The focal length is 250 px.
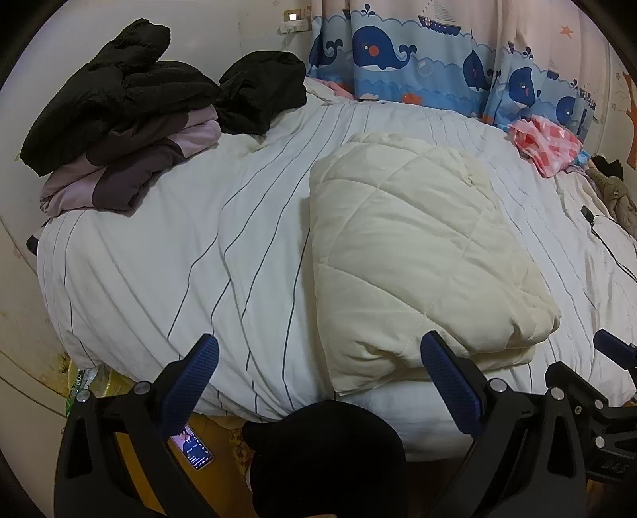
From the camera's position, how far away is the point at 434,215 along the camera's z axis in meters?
0.197

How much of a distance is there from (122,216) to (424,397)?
427 mm

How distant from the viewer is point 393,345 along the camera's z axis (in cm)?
14.4

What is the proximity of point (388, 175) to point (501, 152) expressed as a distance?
72.9 centimetres

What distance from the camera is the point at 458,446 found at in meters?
0.177

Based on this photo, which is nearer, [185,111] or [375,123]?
[185,111]

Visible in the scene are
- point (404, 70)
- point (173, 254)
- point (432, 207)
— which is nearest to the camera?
point (432, 207)

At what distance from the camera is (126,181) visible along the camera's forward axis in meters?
0.247

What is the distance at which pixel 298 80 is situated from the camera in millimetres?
663

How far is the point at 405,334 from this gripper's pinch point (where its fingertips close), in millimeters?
57

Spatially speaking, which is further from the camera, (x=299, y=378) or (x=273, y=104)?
(x=273, y=104)

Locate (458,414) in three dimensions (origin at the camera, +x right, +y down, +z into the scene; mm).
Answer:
(51, 54, 67)

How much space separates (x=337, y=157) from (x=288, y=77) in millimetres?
578

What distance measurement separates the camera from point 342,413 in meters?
0.190

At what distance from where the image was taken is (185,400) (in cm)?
7.0

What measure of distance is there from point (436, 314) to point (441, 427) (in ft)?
0.451

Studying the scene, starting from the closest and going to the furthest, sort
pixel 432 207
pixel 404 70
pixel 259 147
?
1. pixel 432 207
2. pixel 259 147
3. pixel 404 70

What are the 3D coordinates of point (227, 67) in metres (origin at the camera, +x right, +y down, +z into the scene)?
(-0.375, -0.812, 0.692)

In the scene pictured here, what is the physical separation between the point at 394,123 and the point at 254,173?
54.5 centimetres

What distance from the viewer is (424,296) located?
0.502 feet

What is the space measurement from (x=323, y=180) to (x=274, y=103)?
51.3cm

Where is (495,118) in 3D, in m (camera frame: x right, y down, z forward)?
(0.769, -0.654, 0.714)

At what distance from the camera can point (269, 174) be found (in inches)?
19.16

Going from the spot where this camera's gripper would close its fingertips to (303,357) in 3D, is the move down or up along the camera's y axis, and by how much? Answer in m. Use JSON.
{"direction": "down", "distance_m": 0.051}

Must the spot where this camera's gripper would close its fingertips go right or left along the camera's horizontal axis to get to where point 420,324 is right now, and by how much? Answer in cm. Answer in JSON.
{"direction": "right", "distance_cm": 6.5}

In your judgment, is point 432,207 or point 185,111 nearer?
point 432,207

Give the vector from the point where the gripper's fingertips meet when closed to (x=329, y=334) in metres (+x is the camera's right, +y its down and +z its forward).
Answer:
(0.007, 0.014, 0.046)
